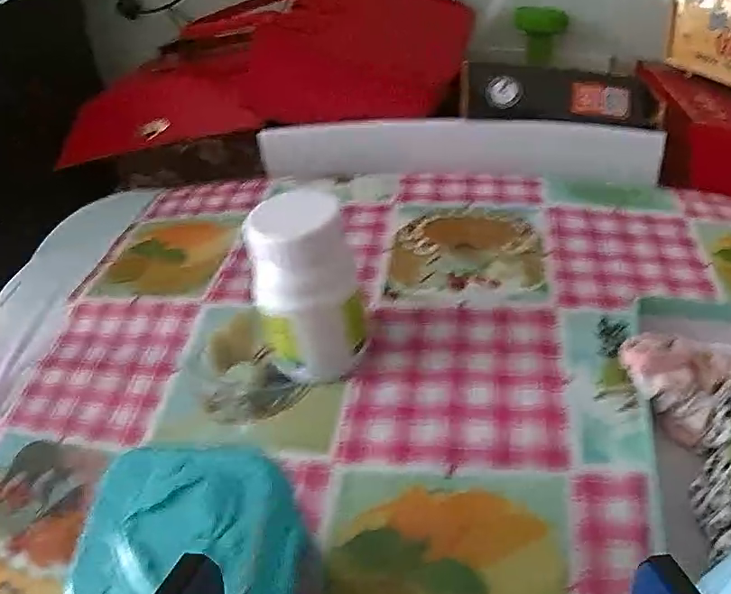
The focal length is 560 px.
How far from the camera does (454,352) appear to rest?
329 mm

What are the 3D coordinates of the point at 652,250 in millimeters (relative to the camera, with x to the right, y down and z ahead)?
(216, -43, 382)

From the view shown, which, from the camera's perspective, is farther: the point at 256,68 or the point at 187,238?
the point at 256,68

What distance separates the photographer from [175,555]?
156mm

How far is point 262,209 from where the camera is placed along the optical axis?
288 millimetres

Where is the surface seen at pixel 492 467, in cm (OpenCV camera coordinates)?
(6.3, 8.4, 26.2)

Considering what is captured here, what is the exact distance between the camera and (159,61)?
2.465 feet

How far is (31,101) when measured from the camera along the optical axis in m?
0.632

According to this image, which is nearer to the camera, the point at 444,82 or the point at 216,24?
the point at 444,82

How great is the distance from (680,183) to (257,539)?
572mm

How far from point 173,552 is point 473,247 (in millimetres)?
310

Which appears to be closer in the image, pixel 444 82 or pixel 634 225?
pixel 634 225

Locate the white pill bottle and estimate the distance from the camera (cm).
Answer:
(305, 295), 28.3 cm

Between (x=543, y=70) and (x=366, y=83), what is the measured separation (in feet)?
0.554

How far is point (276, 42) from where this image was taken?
51.7 centimetres

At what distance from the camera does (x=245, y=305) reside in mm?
389

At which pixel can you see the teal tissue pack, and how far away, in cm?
(192, 540), 16.0 cm

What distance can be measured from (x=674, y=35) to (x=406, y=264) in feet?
1.716

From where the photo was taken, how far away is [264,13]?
1.761 feet
